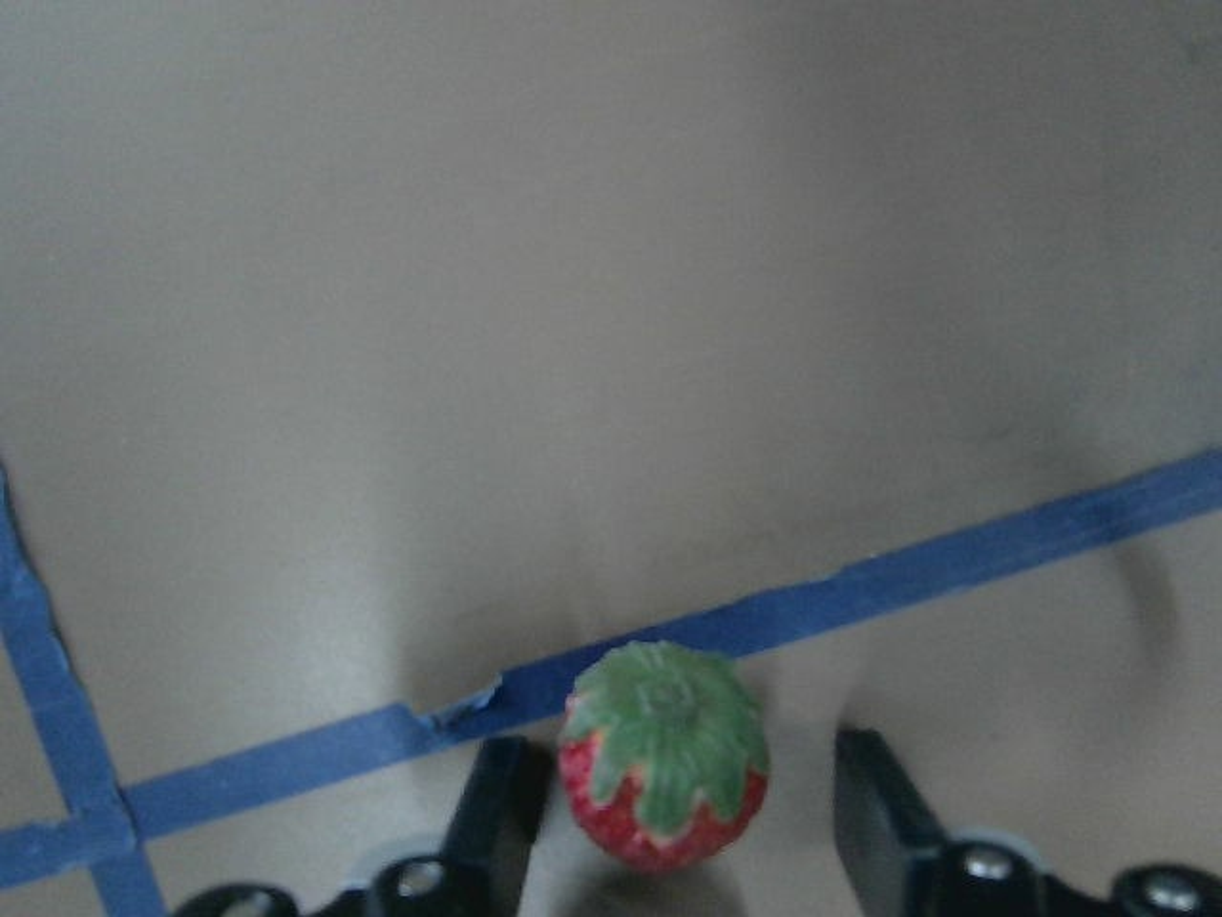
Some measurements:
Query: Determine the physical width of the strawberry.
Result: I'd say 2.9 cm.
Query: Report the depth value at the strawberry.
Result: Somewhere near 12.2 cm.
